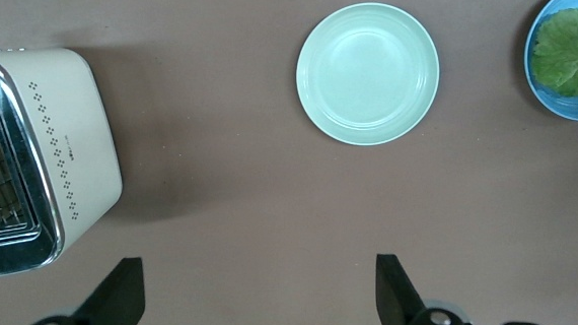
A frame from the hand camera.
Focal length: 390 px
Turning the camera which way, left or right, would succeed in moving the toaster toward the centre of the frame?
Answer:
Left
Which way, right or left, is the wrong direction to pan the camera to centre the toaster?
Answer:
Right
